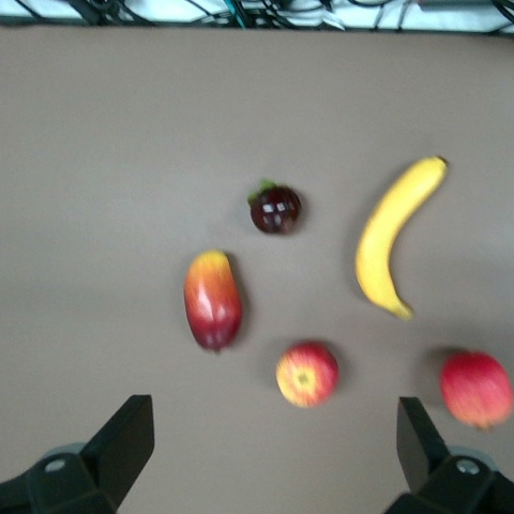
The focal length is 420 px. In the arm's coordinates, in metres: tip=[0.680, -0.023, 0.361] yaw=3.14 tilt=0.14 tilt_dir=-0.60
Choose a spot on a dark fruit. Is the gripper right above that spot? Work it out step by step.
Dark fruit: at (274, 203)
Where the gripper would land: (327, 308)
Gap right in the image ≈ -0.054 m
Gap up in the image ≈ 0.126 m
Image right, in the arm's axes = (cos(yaw), sin(yaw)) = (cos(3.14), sin(3.14)) = (-1.000, 0.002)
Image up, in the arm's axes = (-sin(yaw), cos(yaw)) = (-0.002, -1.000)
Move = gap right × image right + gap up × image up = -0.054 × (-1.000, 0.002) + 0.126 × (-0.002, -1.000) = (0.054, -0.126) m
Goal = tip + move = (0.680, -0.023) + (0.054, -0.126) = (0.734, -0.149) m
Distance to move = √(0.054² + (-0.126)²) = 0.137 m
Lined up (within 0.02 m)? 0.137 ≥ 0.02, so no
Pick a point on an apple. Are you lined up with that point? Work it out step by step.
Apple: at (308, 368)
Where the gripper would land: (327, 308)
Gap right in the image ≈ -0.018 m
Gap up in the image ≈ -0.061 m
Image right, in the arm's axes = (cos(yaw), sin(yaw)) = (cos(3.14), sin(3.14)) = (-1.000, 0.002)
Image up, in the arm's axes = (-sin(yaw), cos(yaw)) = (-0.002, -1.000)
Move = gap right × image right + gap up × image up = -0.018 × (-1.000, 0.002) + (-0.061) × (-0.002, -1.000) = (0.018, 0.061) m
Goal = tip + move = (0.680, -0.023) + (0.018, 0.061) = (0.698, 0.038) m
Distance to move = √(0.018² + 0.061²) = 0.064 m
Lined up (within 0.02 m)? 0.064 ≥ 0.02, so no
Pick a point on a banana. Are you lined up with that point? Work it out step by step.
Banana: at (424, 176)
Where the gripper would land: (327, 308)
Gap right in the image ≈ 0.115 m
Gap up in the image ≈ 0.153 m
Image right, in the arm's axes = (cos(yaw), sin(yaw)) = (cos(3.14), sin(3.14)) = (-1.000, 0.002)
Image up, in the arm's axes = (-sin(yaw), cos(yaw)) = (-0.002, -1.000)
Move = gap right × image right + gap up × image up = 0.115 × (-1.000, 0.002) + 0.153 × (-0.002, -1.000) = (-0.115, -0.153) m
Goal = tip + move = (0.680, -0.023) + (-0.115, -0.153) = (0.565, -0.176) m
Distance to move = √((-0.115)² + (-0.153)²) = 0.191 m
Lined up (within 0.02 m)? 0.191 ≥ 0.02, so no
